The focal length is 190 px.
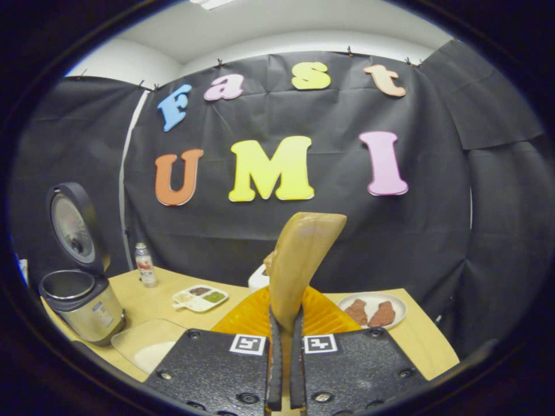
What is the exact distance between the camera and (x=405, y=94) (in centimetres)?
58.8

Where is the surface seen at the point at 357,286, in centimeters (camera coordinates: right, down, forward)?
(32.5, 36.4, 64.3)

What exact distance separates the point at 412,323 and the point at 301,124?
3.000 feet

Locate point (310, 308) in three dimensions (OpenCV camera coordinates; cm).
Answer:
(2.0, 7.0, 9.8)

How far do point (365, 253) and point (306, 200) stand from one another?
33.2 cm

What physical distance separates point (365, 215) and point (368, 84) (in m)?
0.74

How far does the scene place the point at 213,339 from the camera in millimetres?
60

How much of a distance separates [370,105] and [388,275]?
0.85 metres

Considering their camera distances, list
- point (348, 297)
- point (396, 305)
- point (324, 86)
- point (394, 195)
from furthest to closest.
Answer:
point (324, 86)
point (394, 195)
point (348, 297)
point (396, 305)

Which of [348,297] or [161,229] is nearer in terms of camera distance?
[348,297]

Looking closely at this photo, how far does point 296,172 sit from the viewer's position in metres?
0.73

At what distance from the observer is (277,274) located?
3.60 inches

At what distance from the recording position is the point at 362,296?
0.48m

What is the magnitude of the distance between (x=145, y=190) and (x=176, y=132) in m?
0.41

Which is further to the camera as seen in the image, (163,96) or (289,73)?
(163,96)

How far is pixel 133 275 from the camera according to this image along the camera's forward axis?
619 millimetres

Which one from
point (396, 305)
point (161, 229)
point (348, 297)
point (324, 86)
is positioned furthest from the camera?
point (161, 229)

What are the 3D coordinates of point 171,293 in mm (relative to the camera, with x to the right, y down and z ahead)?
(-391, 351, 533)

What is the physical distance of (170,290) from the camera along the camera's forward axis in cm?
55.4

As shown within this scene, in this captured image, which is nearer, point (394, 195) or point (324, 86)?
point (394, 195)

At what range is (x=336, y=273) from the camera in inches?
26.22

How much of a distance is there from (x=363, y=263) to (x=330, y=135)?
60.5 cm

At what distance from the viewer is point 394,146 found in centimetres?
61.3
